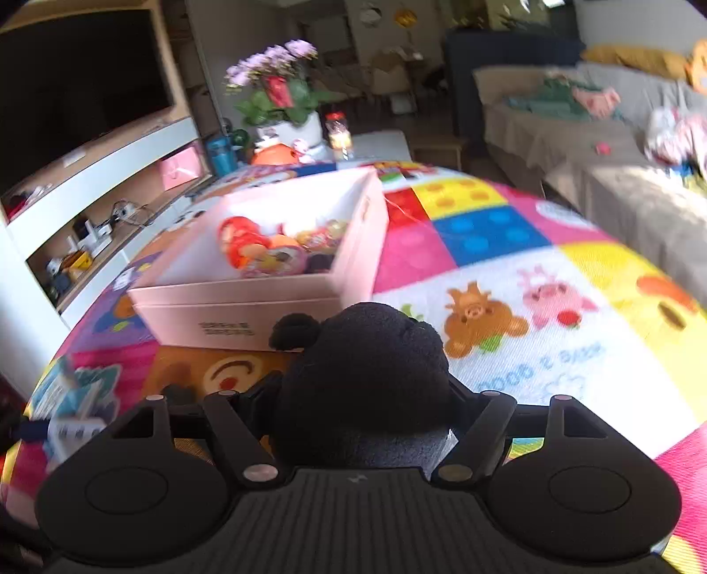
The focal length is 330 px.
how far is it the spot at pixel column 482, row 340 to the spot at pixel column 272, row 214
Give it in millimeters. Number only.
281
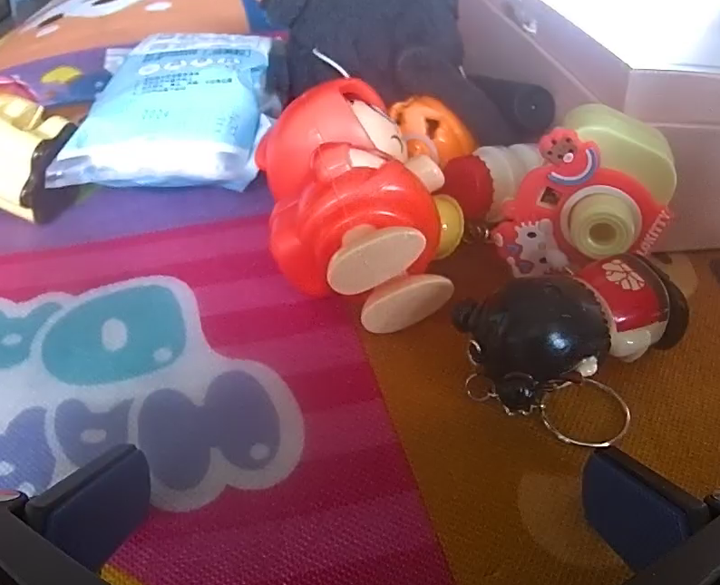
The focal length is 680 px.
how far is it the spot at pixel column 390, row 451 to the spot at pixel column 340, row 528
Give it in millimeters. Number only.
25
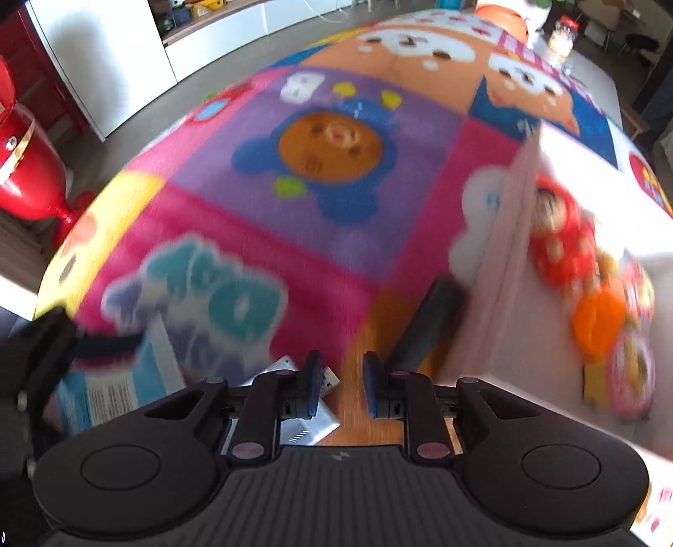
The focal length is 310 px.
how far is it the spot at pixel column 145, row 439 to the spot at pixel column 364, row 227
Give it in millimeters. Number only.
187
